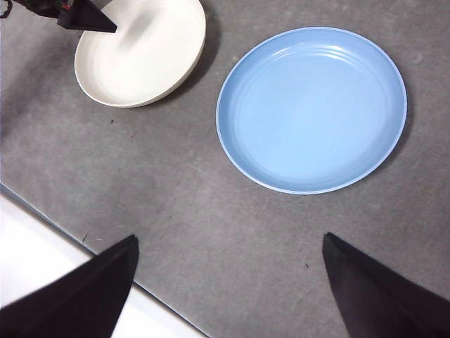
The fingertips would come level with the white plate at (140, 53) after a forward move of 0.381 m.
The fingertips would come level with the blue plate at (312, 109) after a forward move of 0.260 m.
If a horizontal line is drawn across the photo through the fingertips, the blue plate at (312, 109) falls above it.
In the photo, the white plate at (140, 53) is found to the left of the gripper.
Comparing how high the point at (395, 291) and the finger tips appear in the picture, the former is lower.
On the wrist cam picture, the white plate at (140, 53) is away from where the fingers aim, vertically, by 0.060 m up.
